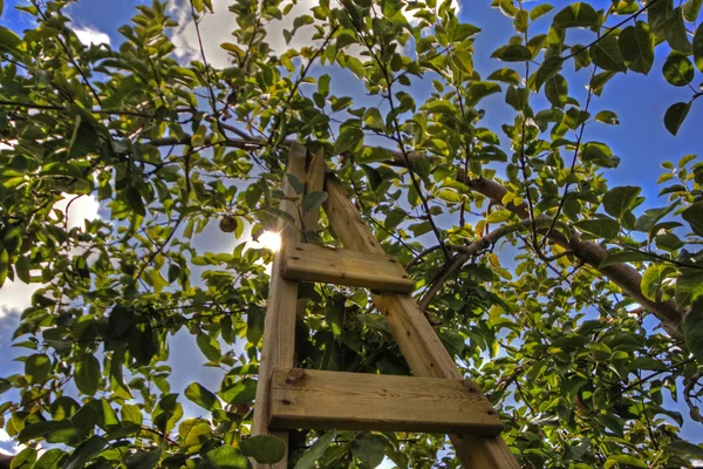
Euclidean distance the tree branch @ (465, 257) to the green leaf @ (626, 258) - 55 centimetres
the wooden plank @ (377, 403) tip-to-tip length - 33 centimetres
